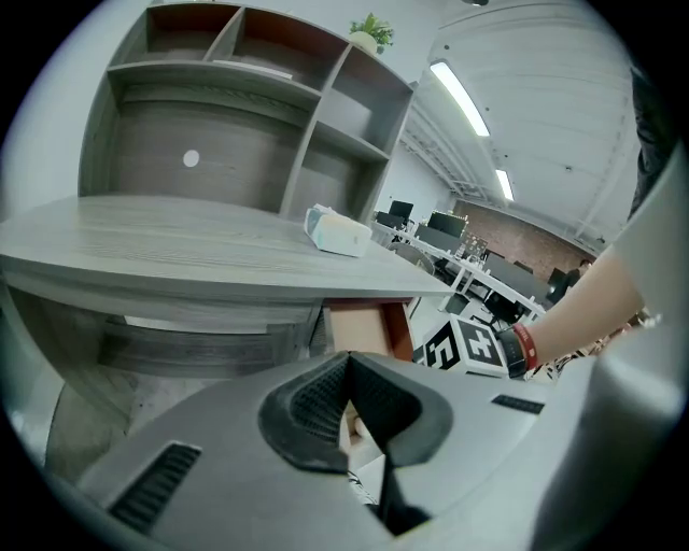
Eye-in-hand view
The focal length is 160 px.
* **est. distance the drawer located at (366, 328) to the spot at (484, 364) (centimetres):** 22.8
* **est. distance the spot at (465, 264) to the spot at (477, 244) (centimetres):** 44.4
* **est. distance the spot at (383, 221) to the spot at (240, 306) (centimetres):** 347.2
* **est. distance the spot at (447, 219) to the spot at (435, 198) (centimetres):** 264.2
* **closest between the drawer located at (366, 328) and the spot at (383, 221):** drawer located at (366, 328)
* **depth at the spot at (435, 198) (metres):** 4.119
